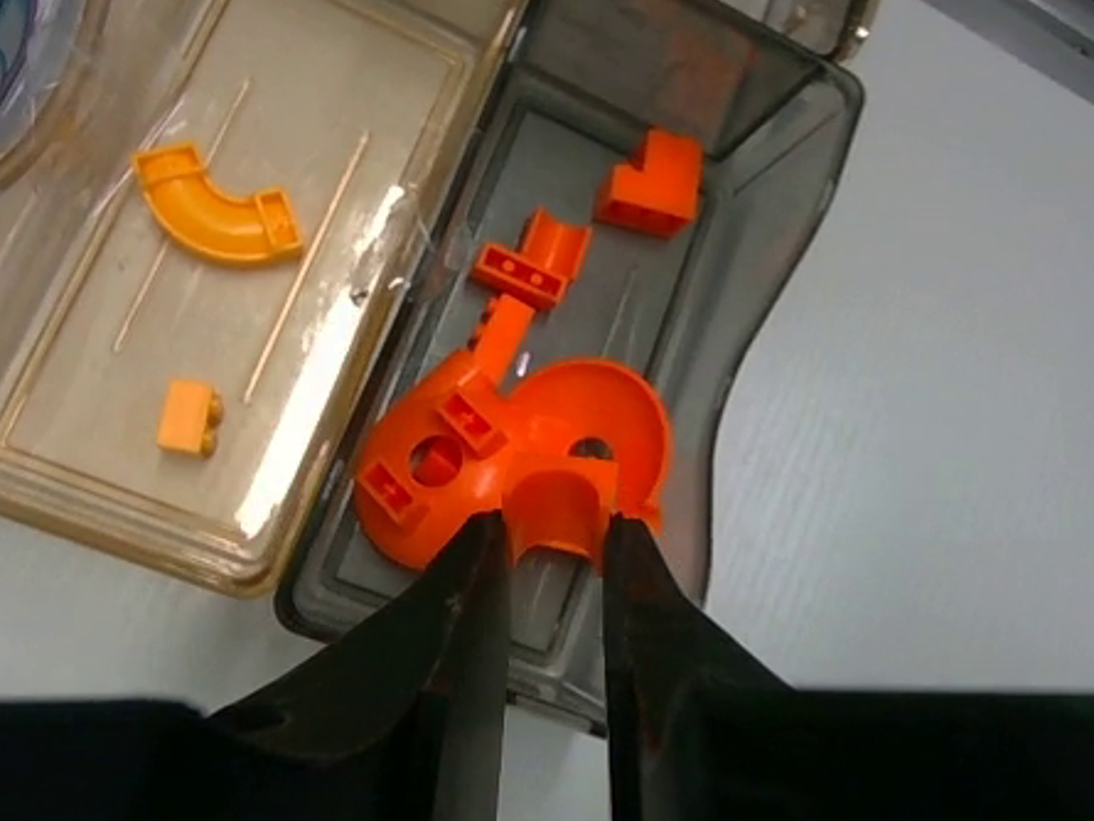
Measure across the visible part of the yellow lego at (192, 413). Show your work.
Real size ≈ 1.7 cm
Edges: (183, 454), (199, 382)
Size in pixels = √((199 - 183)² + (454 - 382)²) = 74 px
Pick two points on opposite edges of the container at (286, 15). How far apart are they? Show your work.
Real size ≈ 8.4 cm
Edges: (19, 97), (417, 266)
Size in pixels = √((417 - 19)² + (266 - 97)²) = 432 px
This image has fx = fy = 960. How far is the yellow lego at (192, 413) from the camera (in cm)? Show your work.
Distance from the camera = focal length × real size / size in pixels = 960 × 1.7 / 74 = 22.1 cm
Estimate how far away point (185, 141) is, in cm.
23.6
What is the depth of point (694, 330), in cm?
27.1
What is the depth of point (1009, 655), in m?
0.291
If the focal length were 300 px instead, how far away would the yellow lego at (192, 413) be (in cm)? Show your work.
Distance from the camera = focal length × real size / size in pixels = 300 × 1.7 / 74 = 6.9 cm
